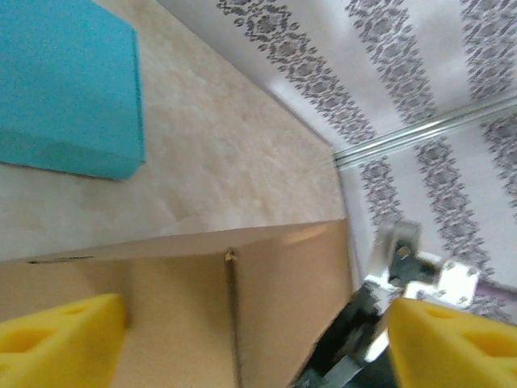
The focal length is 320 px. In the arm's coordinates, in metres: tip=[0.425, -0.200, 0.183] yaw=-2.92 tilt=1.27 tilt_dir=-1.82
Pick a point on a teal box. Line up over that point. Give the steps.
Teal box: pixel (70, 96)
Going straight down, the gripper lands at: (4, 346)
Offset right in the picture ≈ -0.032 m, after correcting for the viewing angle (in raw pixels, the point is right of the landing spot)
Offset up in the picture ≈ 0.147 m
Picture right, in the arm's axes = (cos(yaw), sin(yaw)) = (cos(-2.92), sin(-2.92)) = (-0.976, -0.220)
Picture up, in the arm's axes = (-sin(yaw), cos(yaw)) = (0.220, -0.976)
Move = offset right × picture right + offset up × picture up = -0.032 × (-0.976, -0.220) + 0.147 × (0.220, -0.976) = (0.064, -0.136) m
Goal = tip + move = (0.425, -0.200) + (0.064, -0.136) = (0.489, -0.336) m
Distance to move = √(0.064² + (-0.136)²) = 0.150 m
Already lined up (within 0.02 m)? 0.150 ≥ 0.02, so no
